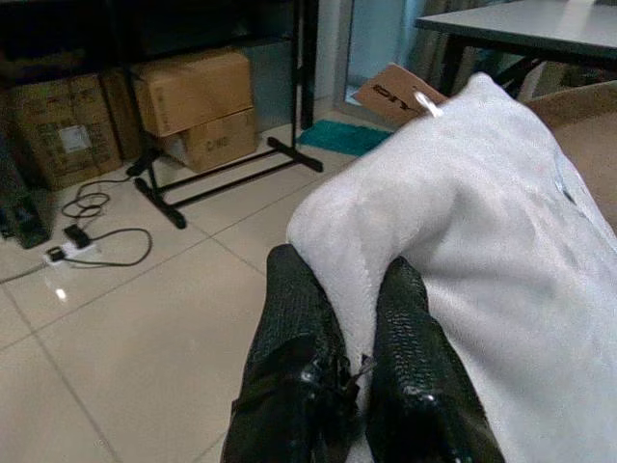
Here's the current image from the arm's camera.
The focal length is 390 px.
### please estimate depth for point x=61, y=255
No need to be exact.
roughly 1131 millimetres

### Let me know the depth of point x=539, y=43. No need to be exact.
roughly 613 millimetres

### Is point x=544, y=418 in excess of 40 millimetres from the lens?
yes

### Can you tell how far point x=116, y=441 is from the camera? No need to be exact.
roughly 801 millimetres

